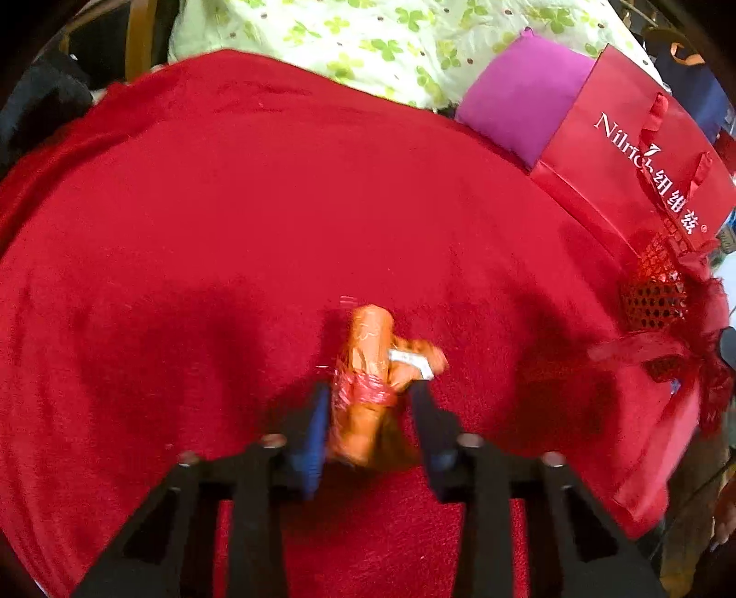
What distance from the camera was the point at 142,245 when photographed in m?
0.14

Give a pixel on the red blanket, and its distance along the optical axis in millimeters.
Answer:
(230, 207), 182 millimeters

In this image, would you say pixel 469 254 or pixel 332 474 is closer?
pixel 332 474

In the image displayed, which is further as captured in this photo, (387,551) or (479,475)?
(387,551)

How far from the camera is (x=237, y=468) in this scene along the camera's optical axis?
67 millimetres

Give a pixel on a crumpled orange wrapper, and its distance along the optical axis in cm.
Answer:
(368, 368), 10.8 cm

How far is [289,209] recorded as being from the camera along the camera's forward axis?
193 millimetres

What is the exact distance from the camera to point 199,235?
0.528 feet

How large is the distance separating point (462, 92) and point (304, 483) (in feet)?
3.11

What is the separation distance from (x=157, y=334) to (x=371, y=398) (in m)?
0.11

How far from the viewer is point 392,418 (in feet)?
0.34

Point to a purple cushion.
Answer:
(520, 92)

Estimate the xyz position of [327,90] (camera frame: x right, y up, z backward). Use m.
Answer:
(-0.077, 0.431, -0.411)

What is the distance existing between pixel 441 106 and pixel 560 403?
2.793 feet

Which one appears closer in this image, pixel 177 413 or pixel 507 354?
pixel 177 413

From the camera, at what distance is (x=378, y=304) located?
16.2 centimetres

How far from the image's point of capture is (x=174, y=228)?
15.9 centimetres

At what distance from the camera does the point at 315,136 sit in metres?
0.28

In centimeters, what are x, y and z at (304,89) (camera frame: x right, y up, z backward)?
(-11.7, 41.7, -38.8)

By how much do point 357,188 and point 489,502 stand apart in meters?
0.24
